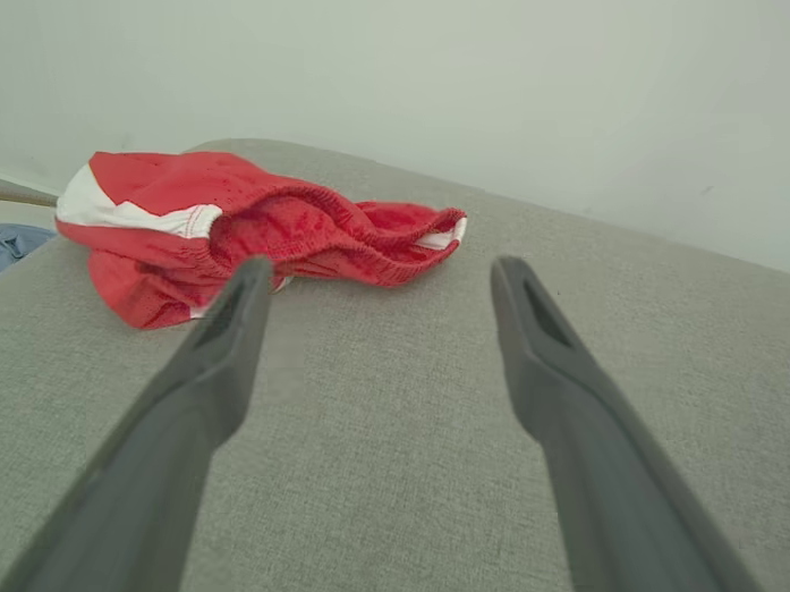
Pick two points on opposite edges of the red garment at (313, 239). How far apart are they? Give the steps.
Actual size ≈ 23.8 cm
Edge pixels: (73, 239), (459, 239)
Size in the image = 459 - 73 = 386 px
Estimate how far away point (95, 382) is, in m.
0.28
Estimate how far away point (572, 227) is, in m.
0.46
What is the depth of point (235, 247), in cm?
31.6
